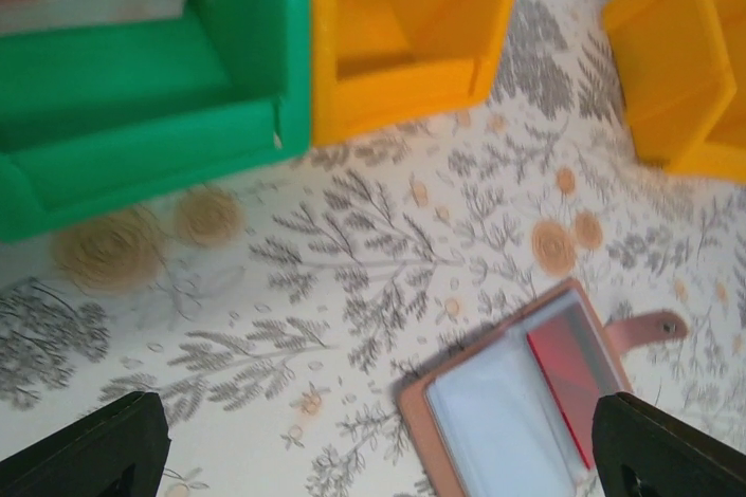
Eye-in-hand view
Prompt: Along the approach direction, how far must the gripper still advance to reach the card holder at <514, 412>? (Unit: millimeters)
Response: Approximately 117 mm.

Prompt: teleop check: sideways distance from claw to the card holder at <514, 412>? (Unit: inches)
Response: 2.9 in to the right.

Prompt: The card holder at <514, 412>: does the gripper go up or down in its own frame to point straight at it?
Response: Down.

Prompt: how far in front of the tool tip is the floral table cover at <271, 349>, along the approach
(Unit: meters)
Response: Approximately 0.099 m.

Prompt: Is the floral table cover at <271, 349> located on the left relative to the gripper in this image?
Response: Yes.

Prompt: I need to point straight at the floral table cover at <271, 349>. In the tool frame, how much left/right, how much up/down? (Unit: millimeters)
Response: 49 mm to the left and 57 mm down.

